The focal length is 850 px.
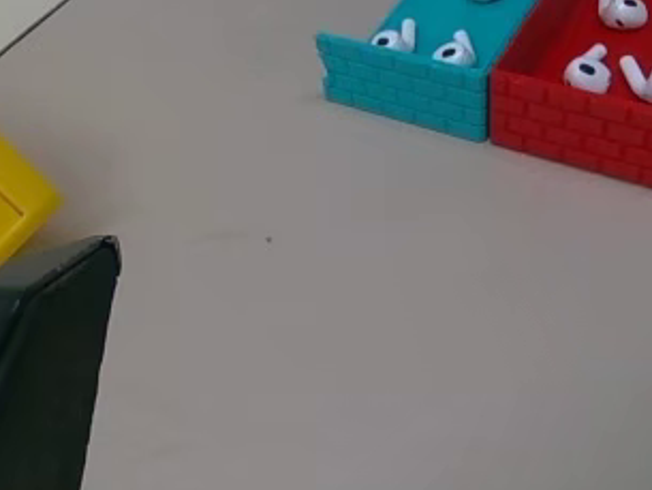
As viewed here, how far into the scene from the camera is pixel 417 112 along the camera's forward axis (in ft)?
1.078

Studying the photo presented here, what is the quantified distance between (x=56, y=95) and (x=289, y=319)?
174 millimetres

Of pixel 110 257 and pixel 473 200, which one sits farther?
pixel 473 200

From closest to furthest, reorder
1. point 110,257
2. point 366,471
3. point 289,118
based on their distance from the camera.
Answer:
point 110,257
point 366,471
point 289,118

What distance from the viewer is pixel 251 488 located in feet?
0.795

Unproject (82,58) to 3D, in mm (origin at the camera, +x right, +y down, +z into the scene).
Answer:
(-115, -88, 395)

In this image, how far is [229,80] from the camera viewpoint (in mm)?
367

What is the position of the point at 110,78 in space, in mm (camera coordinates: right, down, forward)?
(-98, -76, 381)

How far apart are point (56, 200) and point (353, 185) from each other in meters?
0.107

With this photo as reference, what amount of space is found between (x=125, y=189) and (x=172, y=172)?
0.77 inches

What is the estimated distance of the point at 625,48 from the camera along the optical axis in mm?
341

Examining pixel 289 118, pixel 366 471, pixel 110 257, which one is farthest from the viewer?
pixel 289 118

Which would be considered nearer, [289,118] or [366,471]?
[366,471]

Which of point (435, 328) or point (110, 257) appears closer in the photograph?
point (110, 257)

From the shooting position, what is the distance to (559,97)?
0.289 meters

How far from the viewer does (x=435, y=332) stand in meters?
0.269

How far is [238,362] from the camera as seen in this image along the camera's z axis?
0.889 feet

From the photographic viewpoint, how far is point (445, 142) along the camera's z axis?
0.325 meters

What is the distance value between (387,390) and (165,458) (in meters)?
0.070

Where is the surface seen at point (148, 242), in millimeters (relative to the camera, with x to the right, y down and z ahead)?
(-65, -1, 309)

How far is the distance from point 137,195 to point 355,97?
0.313ft

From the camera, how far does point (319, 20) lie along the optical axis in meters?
0.386

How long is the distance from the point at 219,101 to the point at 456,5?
0.115 m
